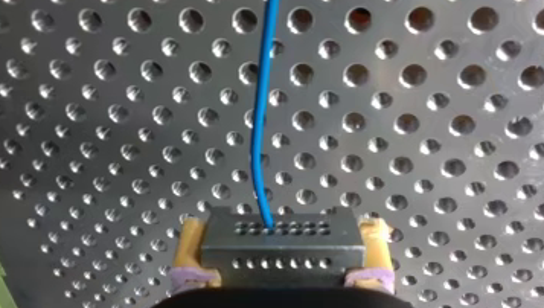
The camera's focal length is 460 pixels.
(1) Find the distance between the perforated table at (447, 127) and the camera. I need it in inches. Say it as you would aloud.
Solution: seven inches
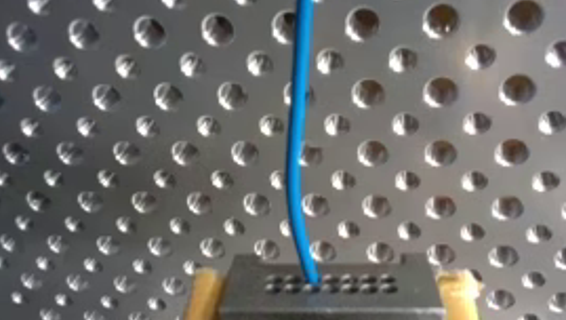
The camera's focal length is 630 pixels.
(2) Find the distance between the surface at (186, 47) and the camera. I need it in inches. Say it as you would aloud.
Solution: seven inches
